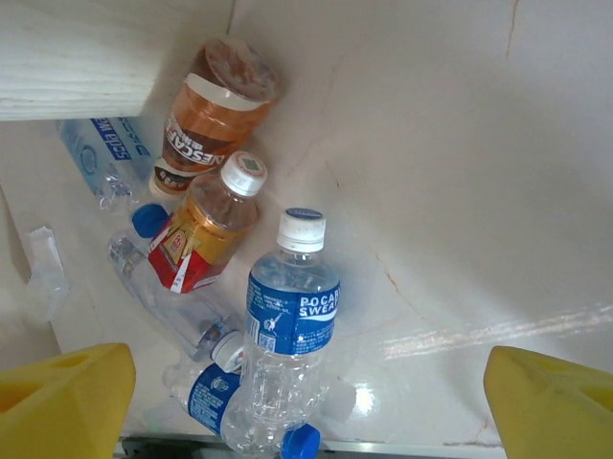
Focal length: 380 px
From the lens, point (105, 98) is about 0.269 meters away.
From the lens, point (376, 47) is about 0.227 meters away.
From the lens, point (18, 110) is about 0.241 meters away.
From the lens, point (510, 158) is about 0.197 meters away.
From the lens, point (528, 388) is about 0.077 meters away.
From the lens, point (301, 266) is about 0.243 meters away.
